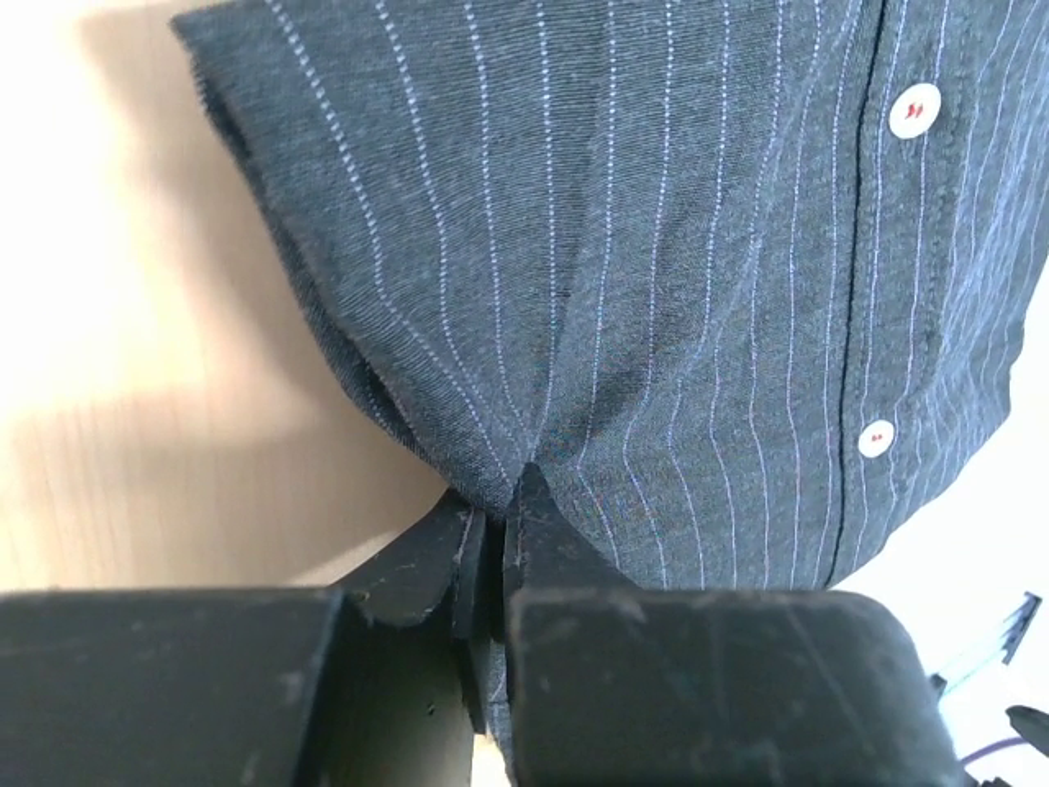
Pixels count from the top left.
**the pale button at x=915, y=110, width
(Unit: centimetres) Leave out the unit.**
1.5

